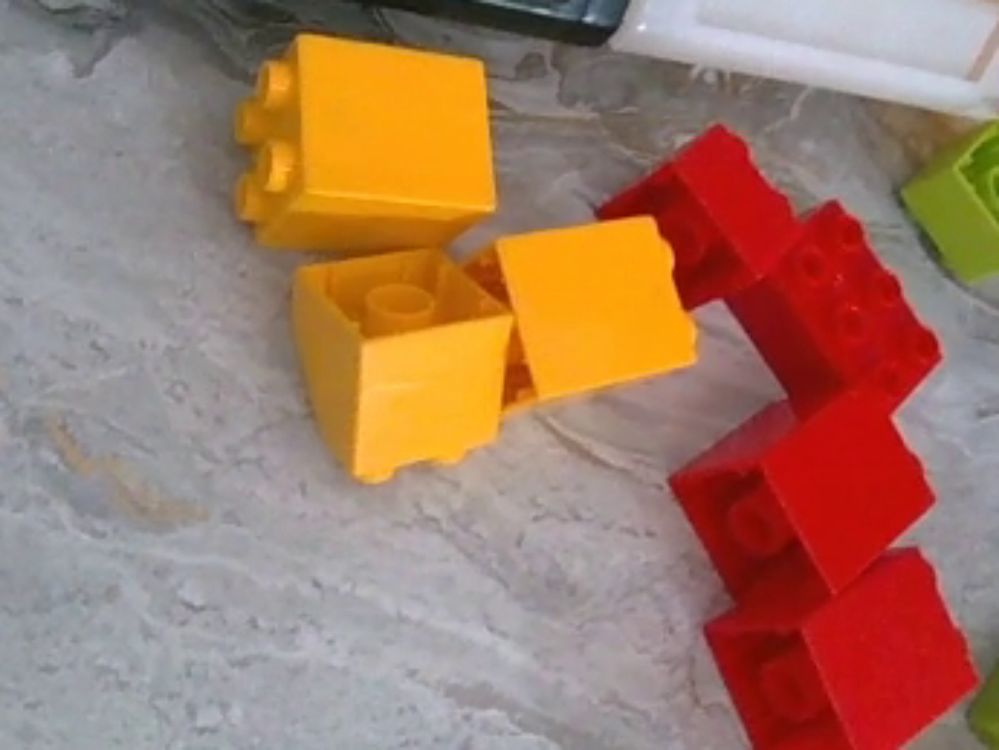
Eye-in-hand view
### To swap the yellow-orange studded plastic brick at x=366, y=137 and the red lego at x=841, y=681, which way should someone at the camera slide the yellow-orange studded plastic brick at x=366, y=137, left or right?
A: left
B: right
B

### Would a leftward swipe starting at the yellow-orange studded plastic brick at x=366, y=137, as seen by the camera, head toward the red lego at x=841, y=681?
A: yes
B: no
B

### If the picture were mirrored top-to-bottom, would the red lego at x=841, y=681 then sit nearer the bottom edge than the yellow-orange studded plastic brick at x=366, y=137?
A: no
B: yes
A

